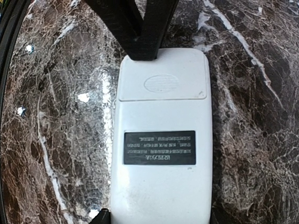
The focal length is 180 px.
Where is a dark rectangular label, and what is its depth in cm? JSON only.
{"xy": [160, 147], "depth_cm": 8.9}
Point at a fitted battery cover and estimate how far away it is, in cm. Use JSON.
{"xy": [161, 83], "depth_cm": 9.6}
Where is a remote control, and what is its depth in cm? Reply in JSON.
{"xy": [162, 157], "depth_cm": 8.8}
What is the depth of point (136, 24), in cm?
8.9
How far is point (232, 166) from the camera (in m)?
0.100
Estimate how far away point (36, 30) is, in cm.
14.8
